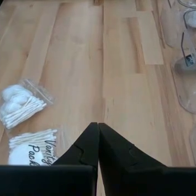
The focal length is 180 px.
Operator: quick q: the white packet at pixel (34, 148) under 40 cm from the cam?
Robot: yes
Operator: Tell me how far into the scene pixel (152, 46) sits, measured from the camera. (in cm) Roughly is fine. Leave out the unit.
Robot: 44
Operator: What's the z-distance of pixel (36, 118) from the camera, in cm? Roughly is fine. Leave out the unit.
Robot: 33
